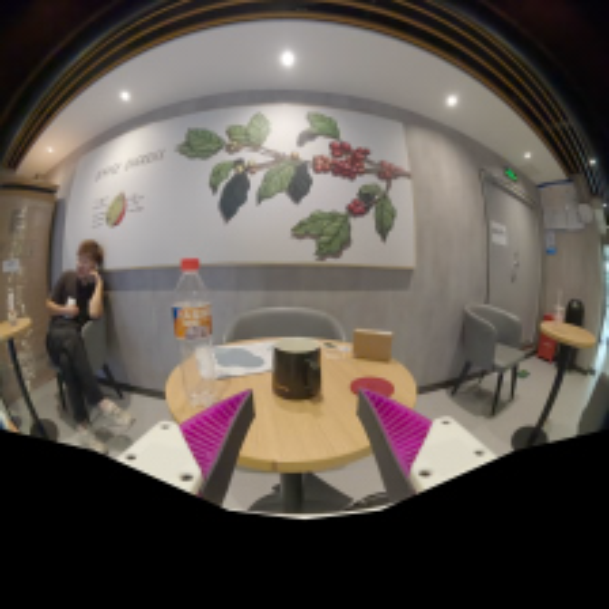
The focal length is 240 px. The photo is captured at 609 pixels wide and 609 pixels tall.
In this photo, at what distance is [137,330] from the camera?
144.3cm

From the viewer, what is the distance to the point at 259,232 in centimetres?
140.9

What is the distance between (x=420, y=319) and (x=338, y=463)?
64.47 inches

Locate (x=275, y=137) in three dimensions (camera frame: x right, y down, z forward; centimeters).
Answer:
(-19.5, -112.3, 131.2)

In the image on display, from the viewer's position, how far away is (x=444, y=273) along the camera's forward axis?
1637 mm

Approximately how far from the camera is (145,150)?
1.198 meters

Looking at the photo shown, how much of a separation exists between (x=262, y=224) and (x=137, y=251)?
0.919m

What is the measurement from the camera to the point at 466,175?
5.034ft

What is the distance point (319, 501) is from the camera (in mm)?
742

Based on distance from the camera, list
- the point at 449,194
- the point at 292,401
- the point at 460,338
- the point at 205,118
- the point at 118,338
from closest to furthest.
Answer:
1. the point at 292,401
2. the point at 205,118
3. the point at 118,338
4. the point at 449,194
5. the point at 460,338

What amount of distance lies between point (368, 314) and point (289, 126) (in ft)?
4.727

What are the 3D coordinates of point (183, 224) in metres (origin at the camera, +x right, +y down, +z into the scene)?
(-0.788, -0.515, 1.343)

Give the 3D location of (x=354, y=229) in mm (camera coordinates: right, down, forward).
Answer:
(323, -477, 1468)

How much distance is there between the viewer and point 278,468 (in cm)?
24.7

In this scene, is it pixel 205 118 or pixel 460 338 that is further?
pixel 460 338

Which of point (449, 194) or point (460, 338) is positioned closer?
point (449, 194)

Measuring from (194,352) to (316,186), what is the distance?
4.486 feet

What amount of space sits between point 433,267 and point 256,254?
1.294 m

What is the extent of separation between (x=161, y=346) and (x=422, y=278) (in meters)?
1.988

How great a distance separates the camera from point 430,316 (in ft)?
5.501

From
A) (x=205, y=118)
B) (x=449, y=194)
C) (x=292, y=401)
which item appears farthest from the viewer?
(x=449, y=194)

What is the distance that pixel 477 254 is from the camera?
5.427 ft

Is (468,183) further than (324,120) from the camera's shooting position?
Yes
